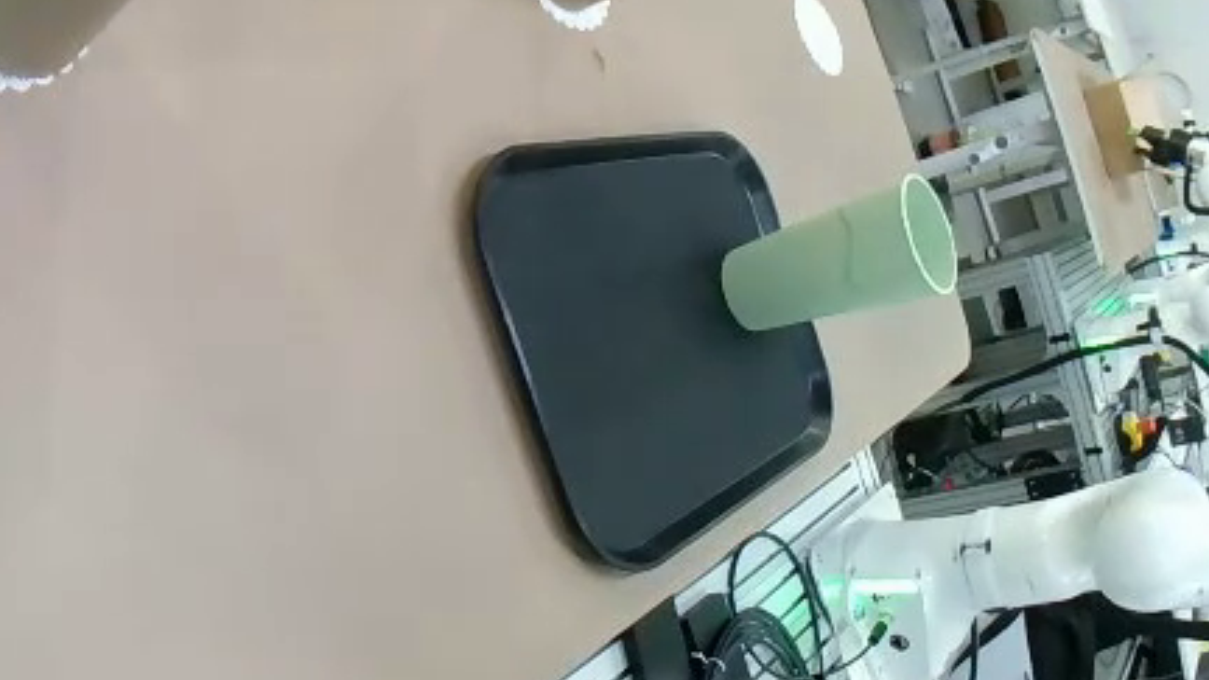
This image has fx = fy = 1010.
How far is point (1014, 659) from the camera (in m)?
2.347
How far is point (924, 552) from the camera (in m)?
1.083
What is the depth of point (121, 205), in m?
0.373
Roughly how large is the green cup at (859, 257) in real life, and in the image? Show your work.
True span ~ 17.2 cm
Opposite edges: (729, 301), (949, 228)
Span in pixels = sqrt((949 - 729)**2 + (301 - 228)**2) = 232 px
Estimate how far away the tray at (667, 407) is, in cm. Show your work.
True span ~ 26.5 cm
Opposite edges: (595, 141), (720, 516)
Span in pixels = sqrt((720 - 595)**2 + (516 - 141)**2) = 395 px
Distance = focal length * true span / span in pixels = 1010 * 26.5 / 395 = 67.8 cm
